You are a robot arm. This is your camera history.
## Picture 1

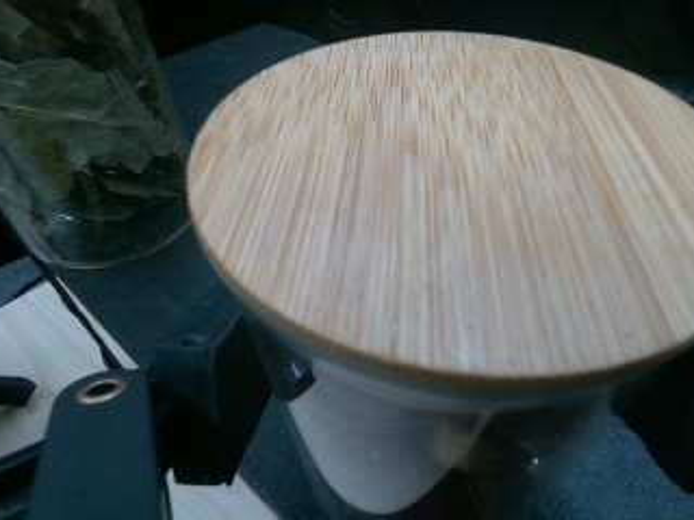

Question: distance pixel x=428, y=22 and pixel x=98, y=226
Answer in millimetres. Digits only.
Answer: 1660

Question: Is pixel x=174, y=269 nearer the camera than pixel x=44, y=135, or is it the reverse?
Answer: pixel x=44, y=135

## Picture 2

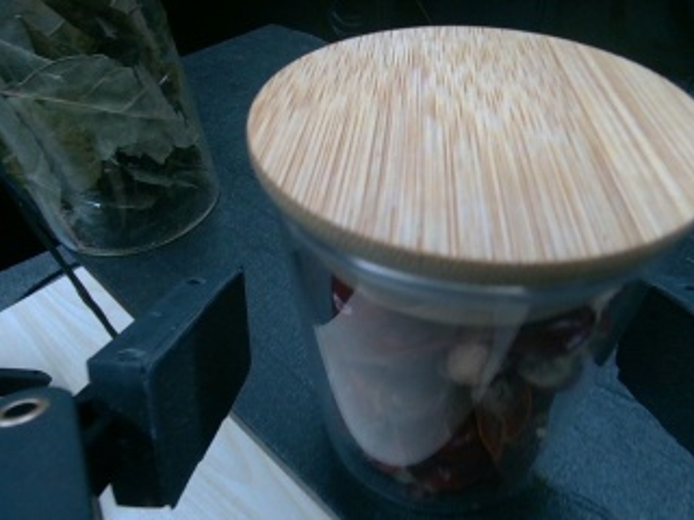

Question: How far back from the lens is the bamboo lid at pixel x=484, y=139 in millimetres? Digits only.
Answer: 62

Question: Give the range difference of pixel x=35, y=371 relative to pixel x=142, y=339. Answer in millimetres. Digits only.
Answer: 316

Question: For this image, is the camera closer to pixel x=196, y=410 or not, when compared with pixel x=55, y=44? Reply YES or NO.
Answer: YES

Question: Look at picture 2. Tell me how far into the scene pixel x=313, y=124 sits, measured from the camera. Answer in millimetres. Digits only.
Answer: 67

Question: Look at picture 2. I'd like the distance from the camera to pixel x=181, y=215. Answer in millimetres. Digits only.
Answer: 184

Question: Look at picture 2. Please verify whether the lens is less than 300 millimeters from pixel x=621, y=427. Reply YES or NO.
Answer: YES

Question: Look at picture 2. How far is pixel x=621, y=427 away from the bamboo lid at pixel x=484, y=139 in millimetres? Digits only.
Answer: 99

